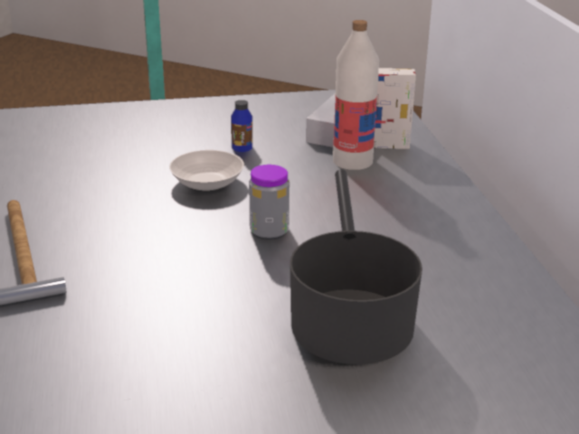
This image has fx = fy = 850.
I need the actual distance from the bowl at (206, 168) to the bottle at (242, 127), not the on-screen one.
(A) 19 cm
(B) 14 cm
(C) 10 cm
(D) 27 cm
B
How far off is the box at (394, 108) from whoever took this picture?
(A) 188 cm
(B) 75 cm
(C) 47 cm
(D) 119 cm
A
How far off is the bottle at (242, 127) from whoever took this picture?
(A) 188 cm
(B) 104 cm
A
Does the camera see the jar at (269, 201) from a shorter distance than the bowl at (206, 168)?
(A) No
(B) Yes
B
